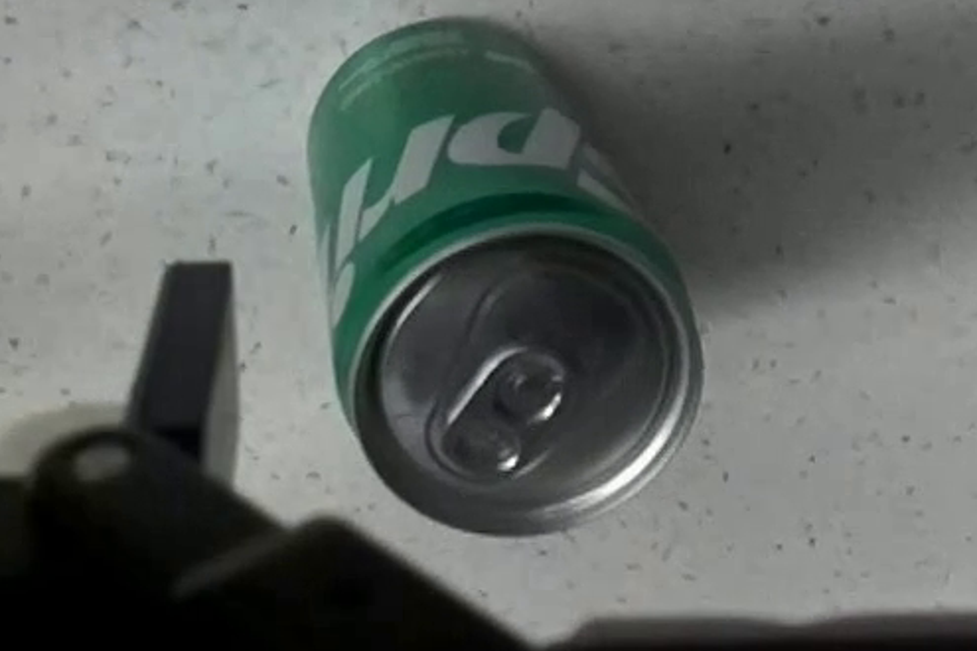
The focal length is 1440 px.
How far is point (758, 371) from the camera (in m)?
0.34
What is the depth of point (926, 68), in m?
0.32
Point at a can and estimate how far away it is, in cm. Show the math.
Pixel: (502, 279)
Endpoints: (333, 369), (626, 194)
Size in pixels = √((626 − 333)² + (369 − 194)²) = 341 px
Actual size ≈ 5.2 cm
Depth = focal length × actual size / size in pixels = 1440 × 5.2 / 341 = 22.0 cm
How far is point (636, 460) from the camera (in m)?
0.22
